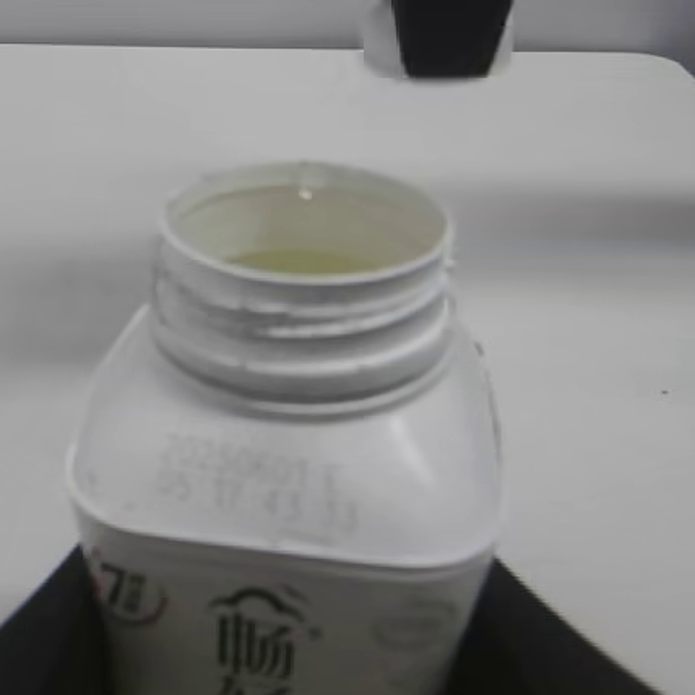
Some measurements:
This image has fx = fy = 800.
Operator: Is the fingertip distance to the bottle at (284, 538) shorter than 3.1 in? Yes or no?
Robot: Yes
